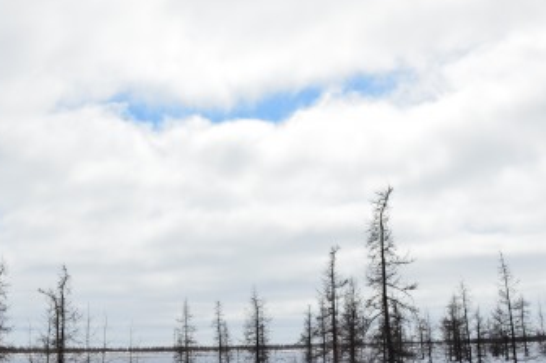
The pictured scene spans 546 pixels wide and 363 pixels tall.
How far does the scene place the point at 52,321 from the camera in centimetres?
3380

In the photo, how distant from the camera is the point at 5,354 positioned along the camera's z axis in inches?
1643

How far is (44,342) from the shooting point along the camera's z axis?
64.0 feet

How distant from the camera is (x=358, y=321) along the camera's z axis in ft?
170
